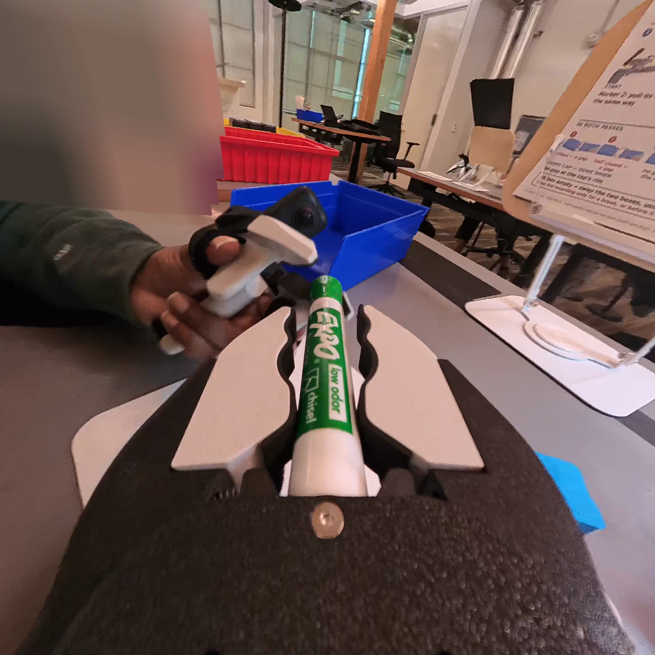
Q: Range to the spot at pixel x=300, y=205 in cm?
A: 25.9 centimeters.
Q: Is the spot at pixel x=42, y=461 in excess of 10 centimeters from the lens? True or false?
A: True.
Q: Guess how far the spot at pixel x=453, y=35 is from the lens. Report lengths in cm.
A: 406.4 centimeters.
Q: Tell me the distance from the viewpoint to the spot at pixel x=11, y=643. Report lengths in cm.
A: 12.7 centimeters.
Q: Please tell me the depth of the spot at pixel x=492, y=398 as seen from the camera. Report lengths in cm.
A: 29.7 centimeters.
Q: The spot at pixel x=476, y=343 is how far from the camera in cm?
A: 37.4 centimeters.
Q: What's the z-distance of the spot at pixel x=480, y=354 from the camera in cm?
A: 35.5 centimeters.
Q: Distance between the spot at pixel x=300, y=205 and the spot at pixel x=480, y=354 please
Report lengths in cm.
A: 28.6 centimeters.
